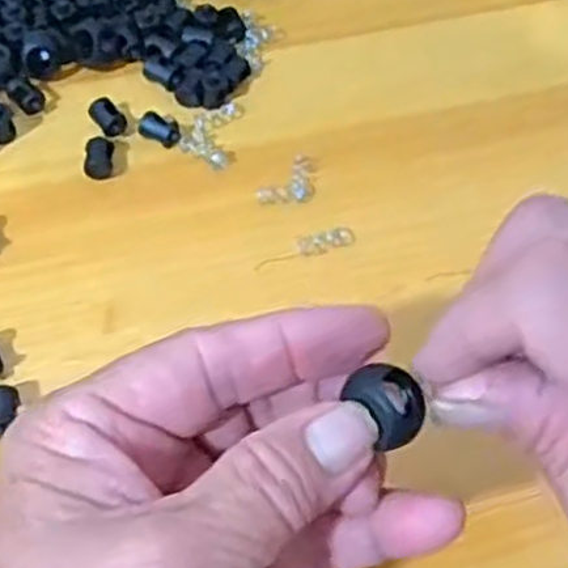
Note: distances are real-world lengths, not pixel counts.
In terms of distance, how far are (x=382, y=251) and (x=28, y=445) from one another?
0.157 metres

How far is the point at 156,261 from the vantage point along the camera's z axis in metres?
0.294

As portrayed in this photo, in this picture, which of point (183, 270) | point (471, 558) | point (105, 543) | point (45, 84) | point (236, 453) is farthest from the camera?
point (45, 84)

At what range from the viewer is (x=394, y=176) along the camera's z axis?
32.4 centimetres

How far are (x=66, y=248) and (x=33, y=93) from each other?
0.062 meters

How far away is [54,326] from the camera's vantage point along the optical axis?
0.276 m

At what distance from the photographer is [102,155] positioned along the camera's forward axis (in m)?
0.306

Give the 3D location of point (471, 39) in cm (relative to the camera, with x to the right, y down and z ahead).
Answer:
(7.5, -9.8, 36.6)

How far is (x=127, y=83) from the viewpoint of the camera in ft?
1.089

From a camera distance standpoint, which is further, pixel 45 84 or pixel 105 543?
pixel 45 84

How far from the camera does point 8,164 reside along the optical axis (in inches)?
12.13

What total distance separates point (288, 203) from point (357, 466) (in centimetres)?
13.9

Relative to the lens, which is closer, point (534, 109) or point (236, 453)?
point (236, 453)

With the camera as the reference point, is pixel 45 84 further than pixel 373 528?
Yes

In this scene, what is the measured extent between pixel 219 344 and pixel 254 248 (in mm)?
109

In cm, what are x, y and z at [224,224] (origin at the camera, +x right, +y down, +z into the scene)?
(-2.0, -2.0, 30.3)

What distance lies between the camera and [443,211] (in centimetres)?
31.7

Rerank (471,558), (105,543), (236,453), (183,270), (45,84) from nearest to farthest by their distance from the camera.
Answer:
(105,543), (236,453), (471,558), (183,270), (45,84)

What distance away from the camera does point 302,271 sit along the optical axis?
0.975 ft

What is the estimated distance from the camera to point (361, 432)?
18.6cm

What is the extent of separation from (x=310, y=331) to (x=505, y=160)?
0.163 meters

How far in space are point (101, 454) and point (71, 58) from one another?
195 millimetres

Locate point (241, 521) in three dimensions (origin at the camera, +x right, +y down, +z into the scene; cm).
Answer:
(-0.8, 4.3, 16.9)
